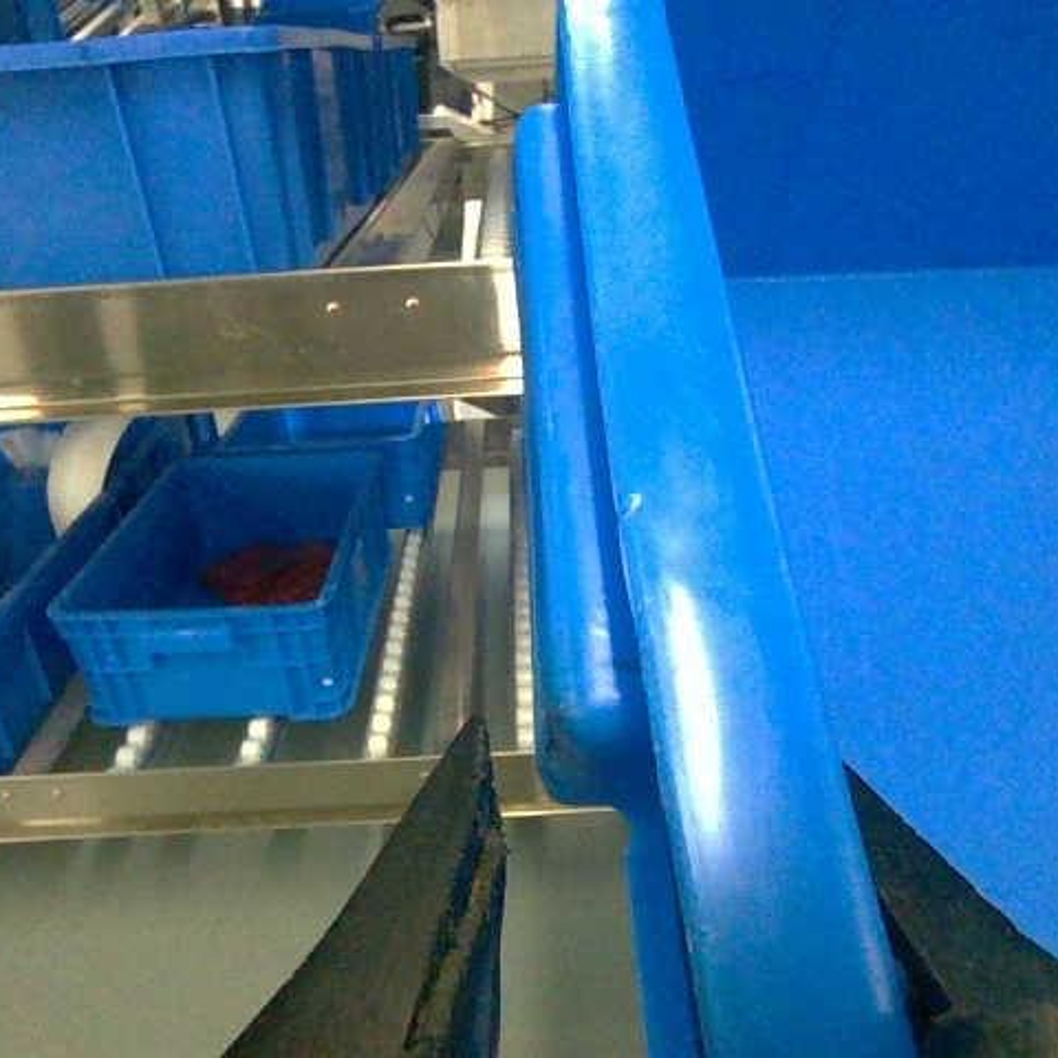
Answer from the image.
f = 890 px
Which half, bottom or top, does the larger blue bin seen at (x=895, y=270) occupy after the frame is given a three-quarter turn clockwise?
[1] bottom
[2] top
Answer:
2
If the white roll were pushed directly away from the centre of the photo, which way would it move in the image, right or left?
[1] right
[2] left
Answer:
2
